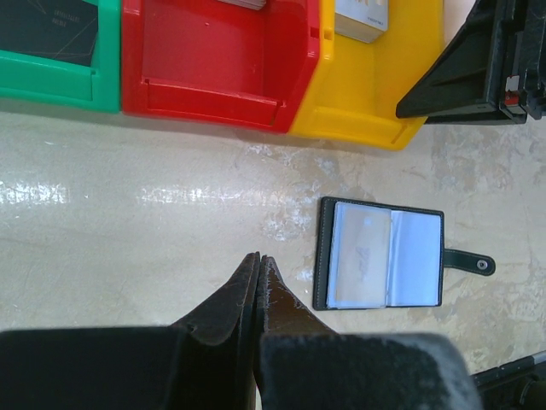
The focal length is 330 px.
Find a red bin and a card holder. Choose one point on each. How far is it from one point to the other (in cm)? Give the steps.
Red bin: at (203, 60), depth ≈ 26.8 cm
Card holder: at (384, 258), depth ≈ 32.5 cm
Difference across the image ≈ 23.6 cm
Depth difference = 32.5 − 26.8 = 5.7 cm
Distance = √(difference across the image² + depth difference²) = √(23.6² + 5.7²) = 24.3 cm
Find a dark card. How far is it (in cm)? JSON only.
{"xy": [49, 29], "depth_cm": 20.5}
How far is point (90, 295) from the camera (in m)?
0.231
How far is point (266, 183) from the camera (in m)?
0.288
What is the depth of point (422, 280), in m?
0.345
